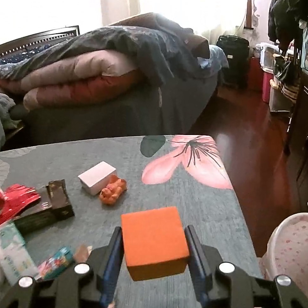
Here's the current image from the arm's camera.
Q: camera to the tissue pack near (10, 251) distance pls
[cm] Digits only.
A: 16.8
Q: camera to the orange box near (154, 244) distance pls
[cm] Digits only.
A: 9.8
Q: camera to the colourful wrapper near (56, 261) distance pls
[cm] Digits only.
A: 18.1
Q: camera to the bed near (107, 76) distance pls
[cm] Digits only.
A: 45.4
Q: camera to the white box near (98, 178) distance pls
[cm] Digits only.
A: 26.6
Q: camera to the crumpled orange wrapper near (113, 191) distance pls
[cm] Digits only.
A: 24.9
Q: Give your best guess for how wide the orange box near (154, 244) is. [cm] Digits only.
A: 3.3
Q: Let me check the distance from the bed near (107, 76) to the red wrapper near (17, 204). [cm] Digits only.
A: 40.0
